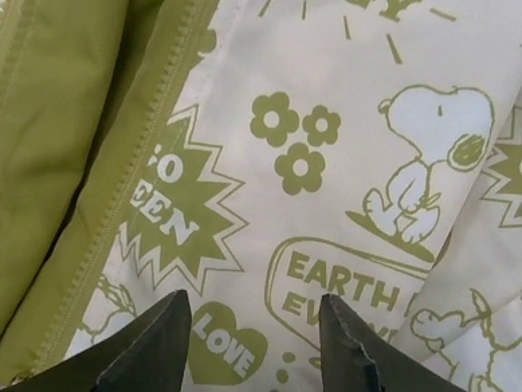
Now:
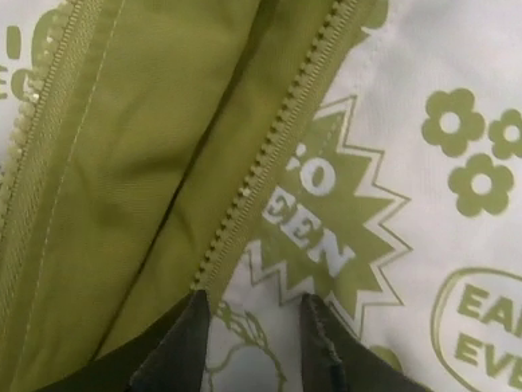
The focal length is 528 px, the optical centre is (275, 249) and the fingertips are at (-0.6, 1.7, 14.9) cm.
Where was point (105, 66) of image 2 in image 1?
[8, 96]
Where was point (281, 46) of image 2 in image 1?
[146, 74]
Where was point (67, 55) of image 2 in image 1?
out of view
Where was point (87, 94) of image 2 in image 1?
out of view
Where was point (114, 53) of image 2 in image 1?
[15, 86]
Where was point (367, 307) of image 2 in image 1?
[209, 271]
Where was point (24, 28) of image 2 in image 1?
out of view
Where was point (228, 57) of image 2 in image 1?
[98, 83]
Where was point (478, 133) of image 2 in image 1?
[294, 126]
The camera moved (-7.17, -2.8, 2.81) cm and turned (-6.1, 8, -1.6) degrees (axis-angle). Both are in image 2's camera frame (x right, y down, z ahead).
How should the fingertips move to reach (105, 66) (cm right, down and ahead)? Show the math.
Match in image 1: (8, 96)
Lens distortion: small
Without the rotation = (8, 96) rotated by (6.1, -8, 1.6) degrees = (-100, 6)
Parallax in x = -100 - 105 = -205 px
Pixels from centre = -100 - 275 = -375 px
Depth = (focal length * move right - pixels from centre * move ahead) / parallax = (528 * (-7.17) - (-375) * 2.81) / (-205) = (-3785.76 - (-1053.75)) / (-205) = -2732.01 / (-205) = 13.3 cm
Right of the camera = (x - centre x) * depth / focal length = (105 - 275) * 13.3 / 528 = -4.3 cm
Down from the camera = (y - centre y) * depth / focal length = (66 - 249) * 13.3 / 528 = -4.6 cm
From the fingertips = (right, down, depth) - fingertips = (-4.3, -4.6, 13.3) - (-0.6, 1.7, 14.9) = (-3.7, -6.3, -1.6) cm
Between the fingers? no
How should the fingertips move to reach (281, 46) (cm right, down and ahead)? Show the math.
Match in image 1: (146, 74)
Lens distortion: small
Without the rotation = (146, 74) rotated by (6.1, -8, 1.6) degrees = (63, -6)
Parallax in x = 63 - 281 = -218 px
Pixels from centre = 63 - 275 = -212 px
Depth = (focal length * move right - pixels from centre * move ahead) / parallax = (528 * (-7.17) - (-212) * 2.81) / (-218) = (-3785.76 - (-595.72)) / (-218) = -3190.04 / (-218) = 14.6 cm
Right of the camera = (x - centre x) * depth / focal length = (281 - 275) * 14.6 / 528 = 0.2 cm
Down from the camera = (y - centre y) * depth / focal length = (46 - 249) * 14.6 / 528 = -5.6 cm
From the fingertips = (right, down, depth) - fingertips = (0.2, -5.6, 14.6) - (-0.6, 1.7, 14.9) = (0.8, -7.3, -0.3) cm
Between the fingers? no
